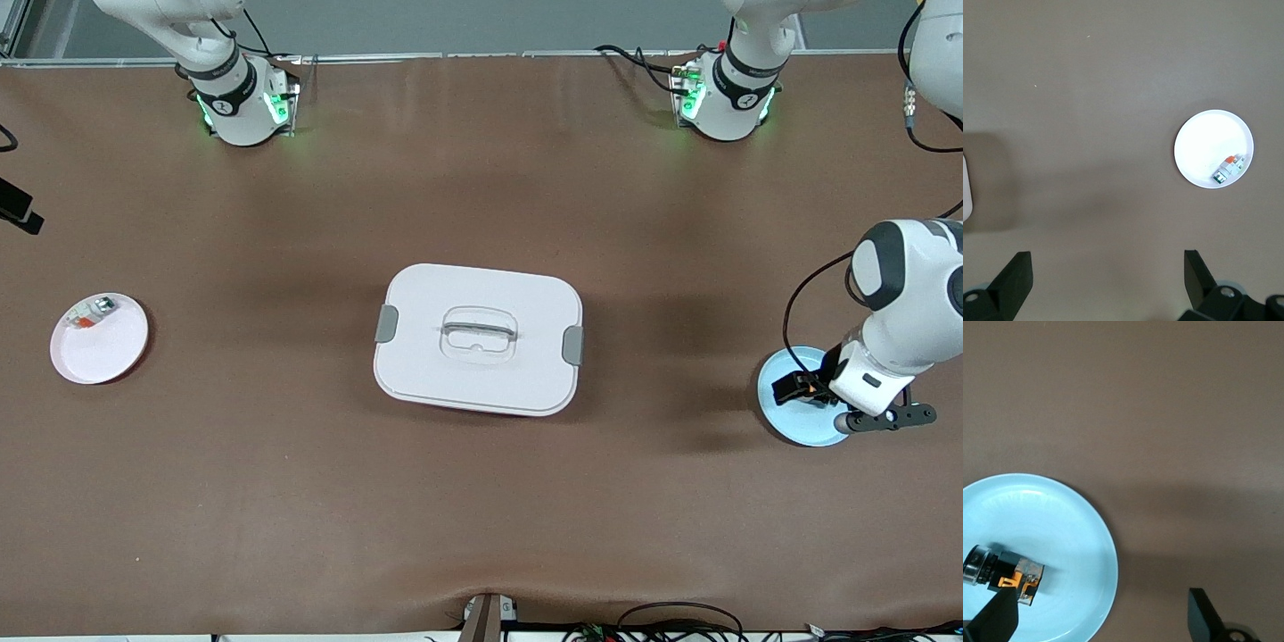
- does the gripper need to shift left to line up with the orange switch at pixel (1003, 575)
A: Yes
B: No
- A
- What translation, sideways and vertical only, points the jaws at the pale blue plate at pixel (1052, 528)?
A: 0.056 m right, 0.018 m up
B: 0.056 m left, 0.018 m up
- B
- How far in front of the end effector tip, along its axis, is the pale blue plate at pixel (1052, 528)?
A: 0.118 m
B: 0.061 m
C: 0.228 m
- A
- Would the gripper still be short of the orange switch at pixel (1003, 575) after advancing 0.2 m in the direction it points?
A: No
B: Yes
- A
